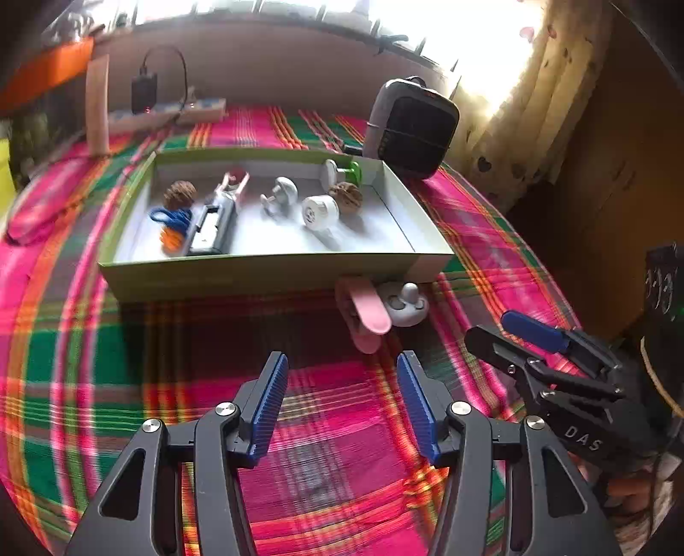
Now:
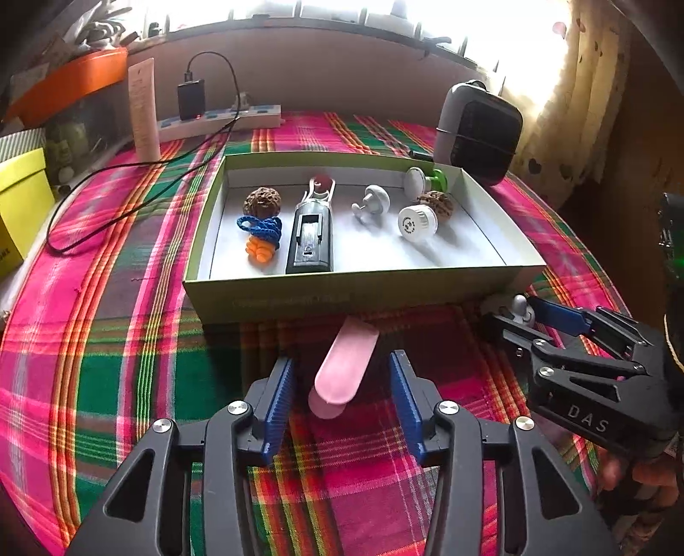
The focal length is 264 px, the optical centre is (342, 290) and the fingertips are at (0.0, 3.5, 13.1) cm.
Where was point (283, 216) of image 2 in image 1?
[196, 208]
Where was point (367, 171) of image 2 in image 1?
[284, 164]
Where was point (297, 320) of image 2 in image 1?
[192, 300]
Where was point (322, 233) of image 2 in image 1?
[220, 223]
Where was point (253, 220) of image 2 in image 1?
[165, 212]
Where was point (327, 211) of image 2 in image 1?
[230, 203]
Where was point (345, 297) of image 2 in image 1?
[229, 279]
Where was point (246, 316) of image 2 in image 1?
[151, 296]
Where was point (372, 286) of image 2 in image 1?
[255, 270]
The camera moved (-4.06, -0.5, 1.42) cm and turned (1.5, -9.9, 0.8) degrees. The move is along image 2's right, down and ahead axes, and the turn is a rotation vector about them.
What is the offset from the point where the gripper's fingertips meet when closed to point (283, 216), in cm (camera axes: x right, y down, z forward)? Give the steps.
Match in image 1: (196, 208)
Lens distortion: too large to triangulate
Estimated depth ≈ 19.5 cm
Right of the camera ≈ -4.5 cm
Down from the camera ≈ -5.7 cm
From the fingertips = (right, down, depth) - fingertips = (-4.5, -5.7, 19.5) - (0.0, 3.5, 13.1) = (-4.5, -9.2, 6.4) cm
Between the fingers? no
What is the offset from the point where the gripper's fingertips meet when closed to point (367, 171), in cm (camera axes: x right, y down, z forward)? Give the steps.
Match in image 1: (284, 164)
Lens distortion: too large to triangulate
Estimated depth ≈ 23.1 cm
Right of the camera ≈ 2.4 cm
Down from the camera ≈ -11.3 cm
From the fingertips = (right, down, depth) - fingertips = (2.4, -11.3, 23.1) - (0.0, 3.5, 13.1) = (2.4, -14.8, 10.0) cm
Between the fingers? no
